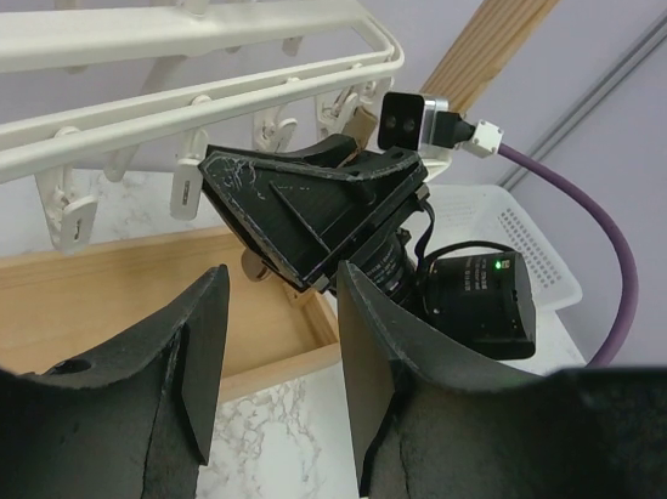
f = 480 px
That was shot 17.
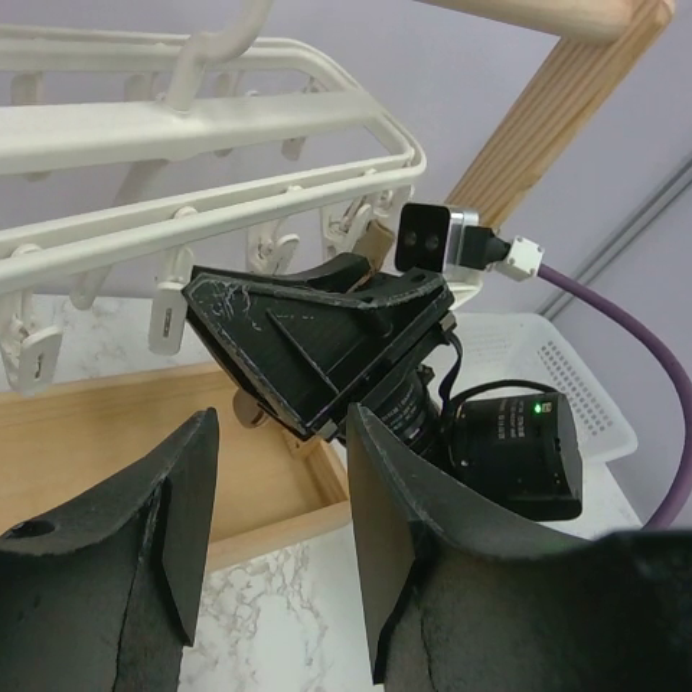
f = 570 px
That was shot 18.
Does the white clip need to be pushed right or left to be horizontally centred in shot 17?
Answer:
Right
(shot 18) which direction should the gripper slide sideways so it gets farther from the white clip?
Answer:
Right
